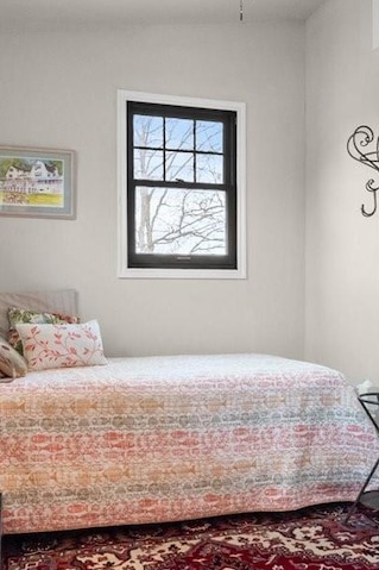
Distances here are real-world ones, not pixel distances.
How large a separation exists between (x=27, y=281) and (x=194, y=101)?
5.75 feet

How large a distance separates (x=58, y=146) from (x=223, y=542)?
110 inches

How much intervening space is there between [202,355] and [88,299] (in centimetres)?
89

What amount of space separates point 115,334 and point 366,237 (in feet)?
5.93

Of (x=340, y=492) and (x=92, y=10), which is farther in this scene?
(x=92, y=10)

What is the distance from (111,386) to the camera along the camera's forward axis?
299 cm

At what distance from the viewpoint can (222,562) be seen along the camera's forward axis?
2.58 meters

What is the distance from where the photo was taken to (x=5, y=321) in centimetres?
393

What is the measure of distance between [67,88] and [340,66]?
1.88 metres

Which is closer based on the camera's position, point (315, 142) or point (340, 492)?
point (340, 492)

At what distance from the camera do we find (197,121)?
4634 mm

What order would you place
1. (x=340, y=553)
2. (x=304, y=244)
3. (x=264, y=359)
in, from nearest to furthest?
(x=340, y=553), (x=264, y=359), (x=304, y=244)

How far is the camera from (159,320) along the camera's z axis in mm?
4459

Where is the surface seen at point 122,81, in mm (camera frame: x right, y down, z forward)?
(-468, -1437, 4443)

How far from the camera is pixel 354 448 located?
322 centimetres

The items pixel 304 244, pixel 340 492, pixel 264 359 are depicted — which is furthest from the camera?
pixel 304 244

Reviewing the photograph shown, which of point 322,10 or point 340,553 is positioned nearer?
point 340,553

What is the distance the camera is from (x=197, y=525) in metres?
3.01

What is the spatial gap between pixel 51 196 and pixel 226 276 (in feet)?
4.45

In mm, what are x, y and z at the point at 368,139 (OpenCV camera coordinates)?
(1091, -880, 3767)

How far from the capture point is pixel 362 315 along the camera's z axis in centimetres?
395

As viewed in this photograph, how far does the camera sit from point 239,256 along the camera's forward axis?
4631mm

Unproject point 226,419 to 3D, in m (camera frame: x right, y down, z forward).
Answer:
(0.18, 0.66, 3.08)
